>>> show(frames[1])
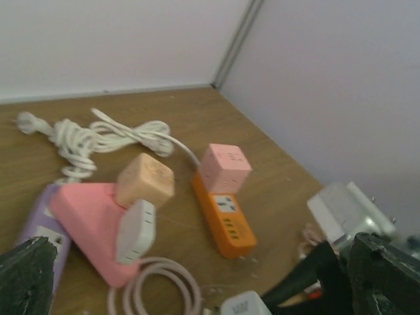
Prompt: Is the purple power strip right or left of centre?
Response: left

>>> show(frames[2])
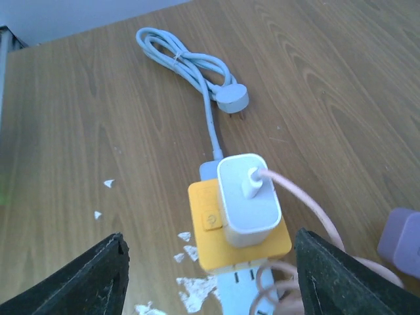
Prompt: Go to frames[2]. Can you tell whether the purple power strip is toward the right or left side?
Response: right

